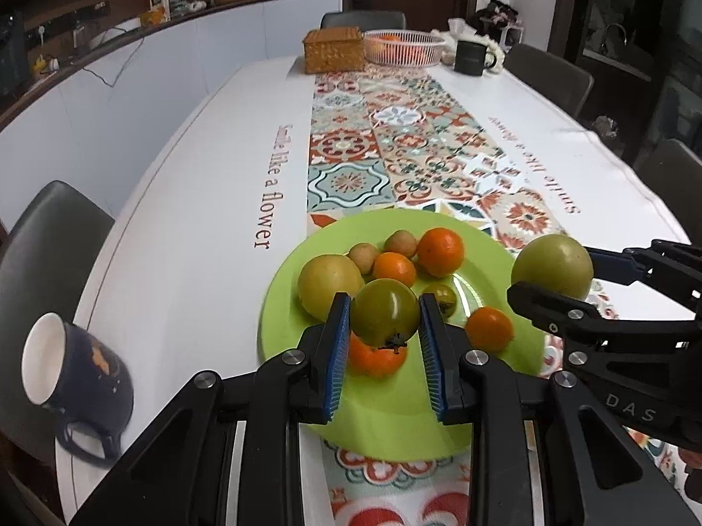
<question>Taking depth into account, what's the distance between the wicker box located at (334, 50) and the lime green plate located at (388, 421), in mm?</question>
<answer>748 millimetres</answer>
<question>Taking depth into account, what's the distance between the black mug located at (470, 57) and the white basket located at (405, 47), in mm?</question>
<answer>177 millimetres</answer>
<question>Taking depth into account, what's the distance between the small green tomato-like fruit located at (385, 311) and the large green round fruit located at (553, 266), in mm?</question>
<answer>92 millimetres</answer>
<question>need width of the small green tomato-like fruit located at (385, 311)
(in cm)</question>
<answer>2.7 centimetres</answer>
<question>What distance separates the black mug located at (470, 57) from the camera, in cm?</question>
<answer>68.0 centimetres</answer>
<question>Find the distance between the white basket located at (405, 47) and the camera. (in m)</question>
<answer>0.695 metres</answer>
